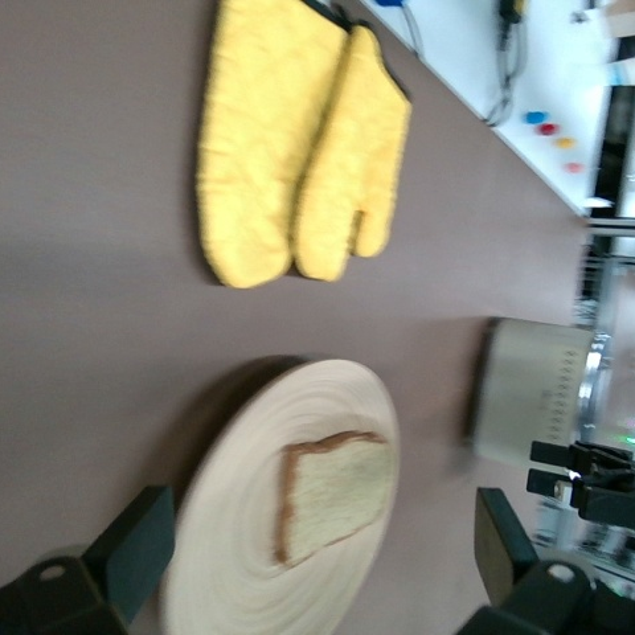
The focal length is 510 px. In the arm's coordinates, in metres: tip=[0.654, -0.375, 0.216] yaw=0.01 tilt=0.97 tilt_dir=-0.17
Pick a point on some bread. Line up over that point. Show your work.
Bread: pixel (335, 476)
Where the gripper would land: (15, 387)
Gap right in the picture ≈ 0.274 m
Gap up in the picture ≈ -0.187 m
Picture right, in the arm's axes = (cos(yaw), sin(yaw)) = (cos(0.01), sin(0.01)) = (1.000, 0.010)
Picture up, in the arm's axes = (-sin(yaw), cos(yaw)) = (-0.010, 1.000)
Move = gap right · picture right + gap up · picture up = 0.274 · (1.000, 0.010) + (-0.187) · (-0.010, 1.000) = (0.276, -0.184) m
Target = tip + move = (0.654, -0.375) + (0.276, -0.184) = (0.930, -0.559) m
Length of the move = √(0.276² + (-0.184)²) = 0.332 m
Lined up already (within 0.02 m)? 0.332 ≥ 0.02, so no
